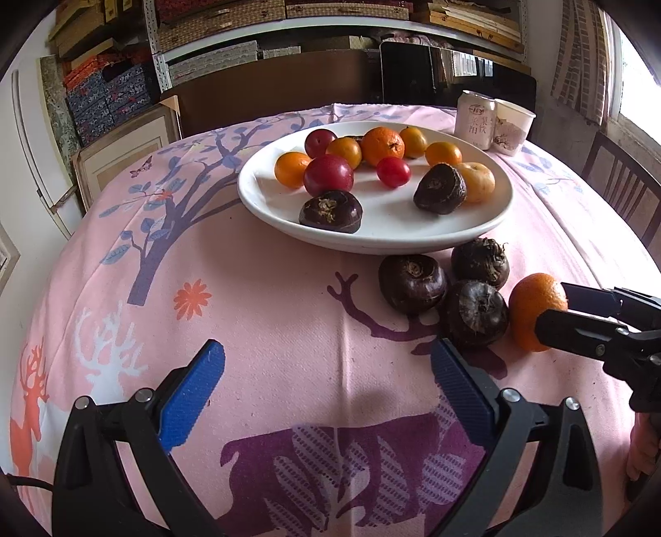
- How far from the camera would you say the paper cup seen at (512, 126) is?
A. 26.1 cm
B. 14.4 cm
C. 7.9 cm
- A.
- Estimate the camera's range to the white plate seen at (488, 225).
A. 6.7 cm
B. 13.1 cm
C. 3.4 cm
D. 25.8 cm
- B.
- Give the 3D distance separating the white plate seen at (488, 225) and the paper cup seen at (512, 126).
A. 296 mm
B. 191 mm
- A.
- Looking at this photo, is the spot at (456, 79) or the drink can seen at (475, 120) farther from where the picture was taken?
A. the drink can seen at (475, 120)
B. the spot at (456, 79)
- B.
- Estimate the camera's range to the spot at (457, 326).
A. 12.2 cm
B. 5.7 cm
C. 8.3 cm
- A.
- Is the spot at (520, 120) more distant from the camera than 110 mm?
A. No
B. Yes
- B.
